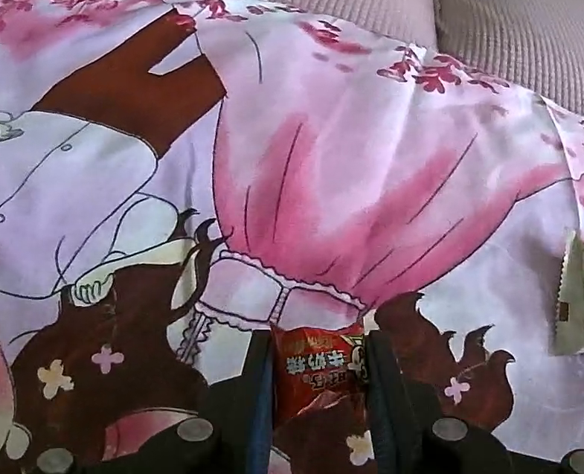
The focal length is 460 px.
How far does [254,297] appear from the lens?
168 mm

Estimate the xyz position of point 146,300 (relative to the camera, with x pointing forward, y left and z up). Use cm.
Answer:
(15.9, 5.3, -2.3)

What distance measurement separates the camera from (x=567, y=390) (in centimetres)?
16.4

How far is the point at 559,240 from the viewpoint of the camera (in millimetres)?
209

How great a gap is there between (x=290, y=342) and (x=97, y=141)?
13.4 centimetres

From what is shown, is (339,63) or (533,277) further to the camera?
(339,63)

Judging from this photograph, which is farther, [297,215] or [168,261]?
[297,215]

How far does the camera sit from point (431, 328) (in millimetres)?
173

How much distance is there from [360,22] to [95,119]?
235mm

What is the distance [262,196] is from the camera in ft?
0.623

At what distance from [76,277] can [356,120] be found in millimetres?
153

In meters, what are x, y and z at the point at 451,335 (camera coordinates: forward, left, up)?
(0.172, -0.063, -0.040)

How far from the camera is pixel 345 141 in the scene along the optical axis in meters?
0.217

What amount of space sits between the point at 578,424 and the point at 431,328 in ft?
0.267

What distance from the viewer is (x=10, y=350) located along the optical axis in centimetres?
13.7

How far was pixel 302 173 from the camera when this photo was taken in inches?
7.86

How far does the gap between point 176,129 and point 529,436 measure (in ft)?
0.651

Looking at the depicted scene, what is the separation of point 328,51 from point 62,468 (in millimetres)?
260

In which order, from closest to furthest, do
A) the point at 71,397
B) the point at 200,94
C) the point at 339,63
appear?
1. the point at 71,397
2. the point at 200,94
3. the point at 339,63

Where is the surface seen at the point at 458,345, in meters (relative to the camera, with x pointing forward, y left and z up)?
(0.170, -0.066, -0.044)

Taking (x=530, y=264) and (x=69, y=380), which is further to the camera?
(x=530, y=264)

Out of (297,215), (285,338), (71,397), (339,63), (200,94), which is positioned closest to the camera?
(285,338)

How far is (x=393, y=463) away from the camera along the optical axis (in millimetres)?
73
